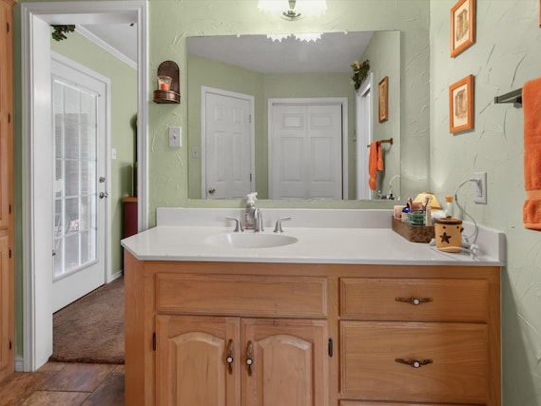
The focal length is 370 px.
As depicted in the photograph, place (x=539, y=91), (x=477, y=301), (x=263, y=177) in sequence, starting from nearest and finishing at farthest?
(x=539, y=91), (x=477, y=301), (x=263, y=177)

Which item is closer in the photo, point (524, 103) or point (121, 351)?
point (524, 103)

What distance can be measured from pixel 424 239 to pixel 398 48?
1.03 m

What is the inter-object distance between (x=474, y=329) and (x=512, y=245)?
1.04 ft

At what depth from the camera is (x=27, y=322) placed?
2.10 metres

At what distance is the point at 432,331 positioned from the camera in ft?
4.18

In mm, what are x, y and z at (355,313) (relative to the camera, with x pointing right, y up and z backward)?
(300, -391, -1305)

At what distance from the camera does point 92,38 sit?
339cm

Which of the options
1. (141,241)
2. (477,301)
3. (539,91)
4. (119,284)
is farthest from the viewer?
(119,284)

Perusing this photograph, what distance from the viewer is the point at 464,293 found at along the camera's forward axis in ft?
4.14

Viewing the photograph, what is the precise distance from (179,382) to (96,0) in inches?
76.6

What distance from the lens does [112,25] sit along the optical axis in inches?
123

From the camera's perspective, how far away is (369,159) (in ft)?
6.40

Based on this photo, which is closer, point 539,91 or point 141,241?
point 539,91

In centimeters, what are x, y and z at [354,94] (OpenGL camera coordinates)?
(44, 57, -195)

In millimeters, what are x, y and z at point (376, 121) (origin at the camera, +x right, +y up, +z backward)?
(563, 432, -1942)

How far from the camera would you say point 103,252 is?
374 cm

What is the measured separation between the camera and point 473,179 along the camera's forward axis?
1386mm

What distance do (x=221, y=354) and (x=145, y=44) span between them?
1.62 meters

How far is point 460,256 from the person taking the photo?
130 centimetres

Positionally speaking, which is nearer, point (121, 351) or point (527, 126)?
point (527, 126)

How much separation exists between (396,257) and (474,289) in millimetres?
284

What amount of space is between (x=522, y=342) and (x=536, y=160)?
63cm
